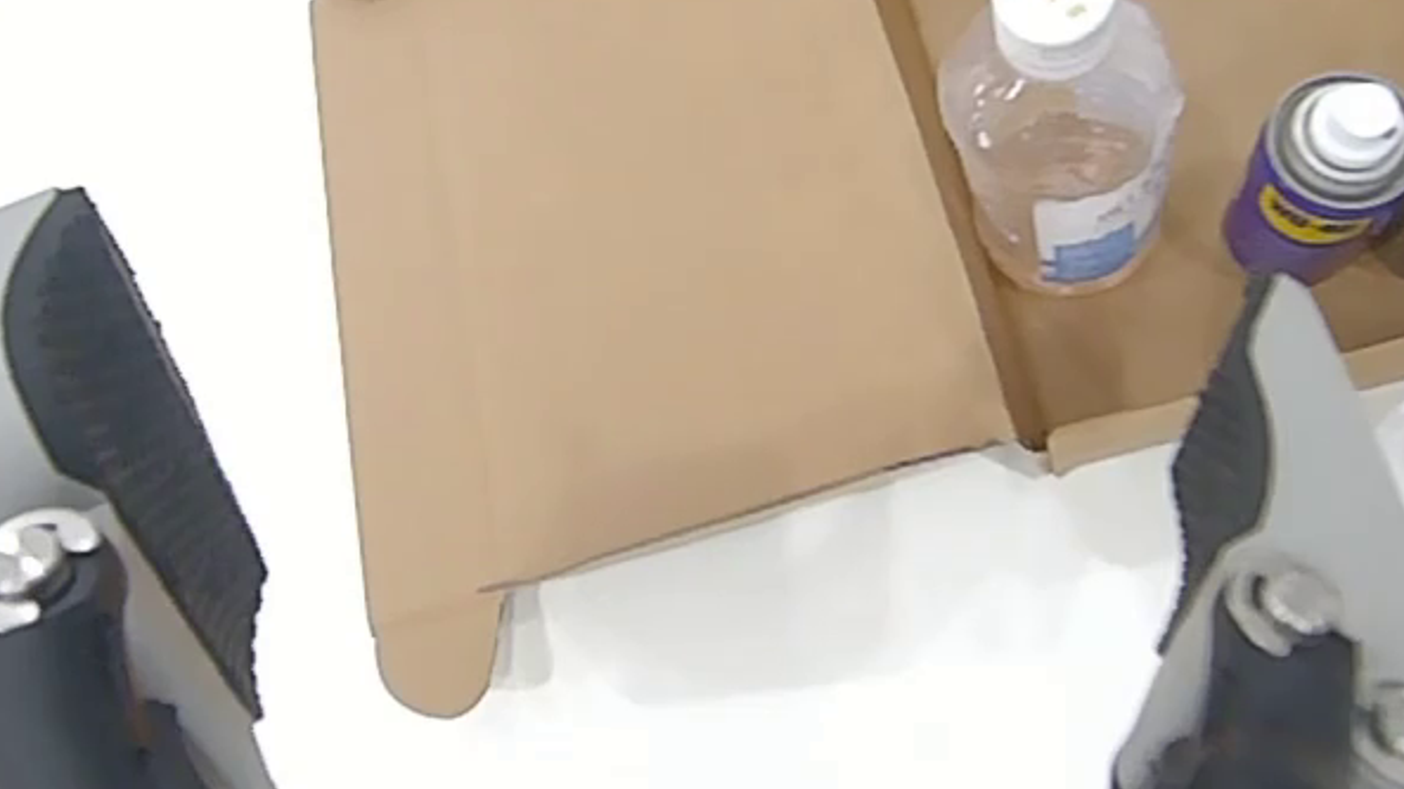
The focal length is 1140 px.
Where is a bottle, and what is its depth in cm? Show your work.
Pixel: (1057, 95)
Edge pixels: (958, 150), (1174, 80)
Size in pixels = √((1174 - 958)² + (150 - 80)²) = 227 px
Actual size ≈ 6.2 cm
Distance from the camera = focal length × actual size / size in pixels = 1140 × 6.2 / 227 = 31.1 cm
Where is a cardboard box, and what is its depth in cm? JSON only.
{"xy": [647, 207], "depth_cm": 44.9}
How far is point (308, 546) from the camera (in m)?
0.492
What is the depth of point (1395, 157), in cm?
31.9
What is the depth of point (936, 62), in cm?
47.6
